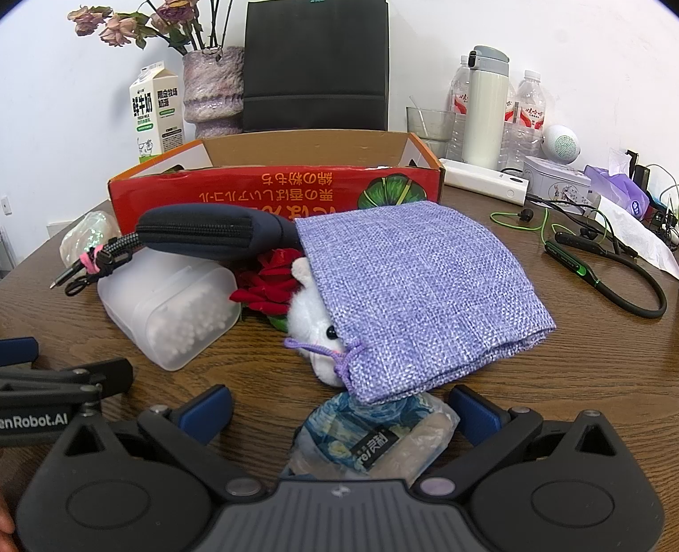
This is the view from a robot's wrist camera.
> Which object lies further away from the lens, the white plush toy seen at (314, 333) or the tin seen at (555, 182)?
tin
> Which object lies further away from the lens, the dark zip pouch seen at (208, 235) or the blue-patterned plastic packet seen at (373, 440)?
dark zip pouch
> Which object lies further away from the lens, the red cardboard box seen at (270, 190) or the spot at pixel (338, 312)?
red cardboard box seen at (270, 190)
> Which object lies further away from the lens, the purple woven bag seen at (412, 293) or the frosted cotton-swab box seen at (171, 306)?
frosted cotton-swab box
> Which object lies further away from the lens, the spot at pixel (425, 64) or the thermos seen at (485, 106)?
spot at pixel (425, 64)
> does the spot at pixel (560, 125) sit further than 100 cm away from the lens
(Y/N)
N
